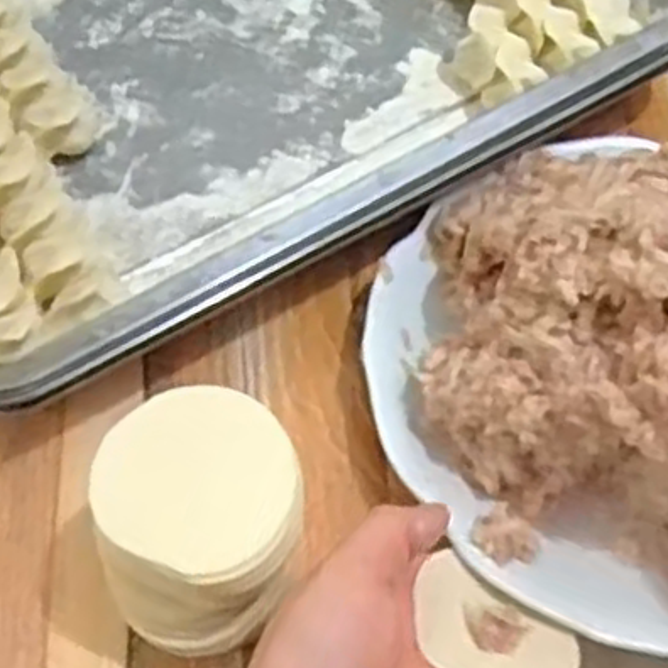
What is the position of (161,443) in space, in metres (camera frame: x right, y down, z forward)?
(-0.054, 0.034, 0.345)

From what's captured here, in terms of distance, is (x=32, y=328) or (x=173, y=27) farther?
(x=173, y=27)

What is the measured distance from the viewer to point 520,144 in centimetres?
46.5

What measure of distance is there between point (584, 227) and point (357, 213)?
9.5 cm

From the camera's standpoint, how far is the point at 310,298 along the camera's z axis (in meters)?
0.48

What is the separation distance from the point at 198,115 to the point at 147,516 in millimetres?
225

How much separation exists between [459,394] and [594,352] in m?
0.05

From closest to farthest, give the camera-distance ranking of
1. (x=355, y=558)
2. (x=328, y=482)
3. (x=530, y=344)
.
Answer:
(x=355, y=558)
(x=530, y=344)
(x=328, y=482)

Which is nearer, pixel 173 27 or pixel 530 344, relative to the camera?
pixel 530 344

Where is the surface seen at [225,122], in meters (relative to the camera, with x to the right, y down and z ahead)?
(-0.049, -0.097, 0.495)

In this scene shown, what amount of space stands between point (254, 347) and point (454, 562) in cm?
12.6

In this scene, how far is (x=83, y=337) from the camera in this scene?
0.40 meters

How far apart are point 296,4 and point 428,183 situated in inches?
5.93

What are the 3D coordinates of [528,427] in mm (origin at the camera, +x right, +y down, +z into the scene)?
(67, 32, 382)

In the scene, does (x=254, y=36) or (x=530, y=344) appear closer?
(x=530, y=344)

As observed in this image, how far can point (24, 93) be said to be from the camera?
1.546 ft

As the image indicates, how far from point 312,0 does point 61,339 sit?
23.9 centimetres

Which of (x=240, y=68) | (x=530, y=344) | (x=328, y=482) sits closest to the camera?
(x=530, y=344)

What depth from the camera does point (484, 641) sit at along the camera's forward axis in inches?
14.62

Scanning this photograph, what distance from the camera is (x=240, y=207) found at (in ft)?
1.56

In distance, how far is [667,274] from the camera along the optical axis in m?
0.35

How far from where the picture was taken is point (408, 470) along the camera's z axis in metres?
0.41

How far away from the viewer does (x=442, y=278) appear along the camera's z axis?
0.45m
